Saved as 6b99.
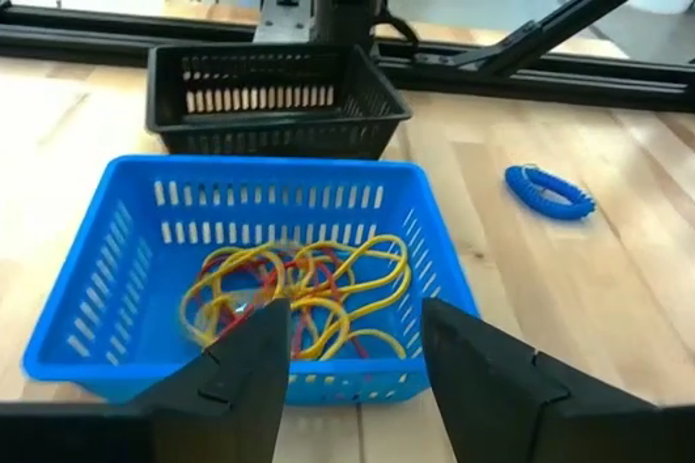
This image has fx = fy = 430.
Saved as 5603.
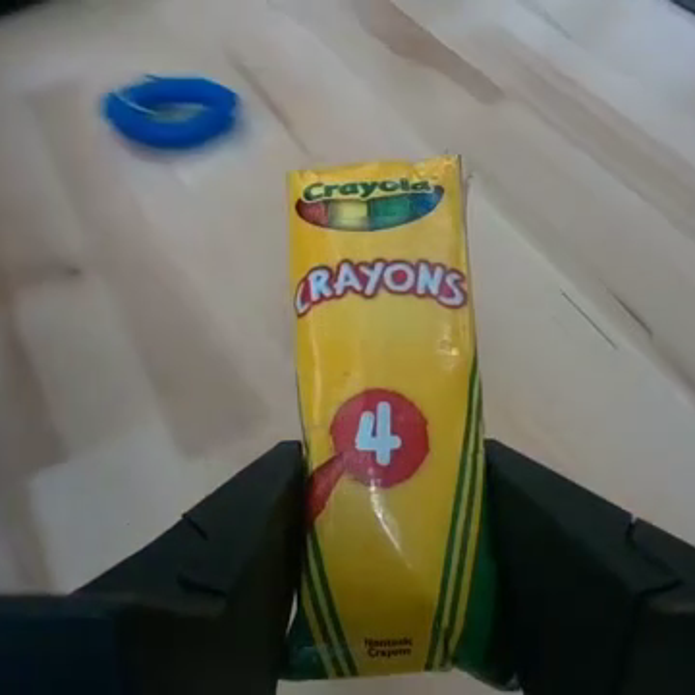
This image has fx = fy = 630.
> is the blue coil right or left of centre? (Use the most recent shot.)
Left
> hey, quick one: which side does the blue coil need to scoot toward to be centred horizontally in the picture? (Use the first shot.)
Left
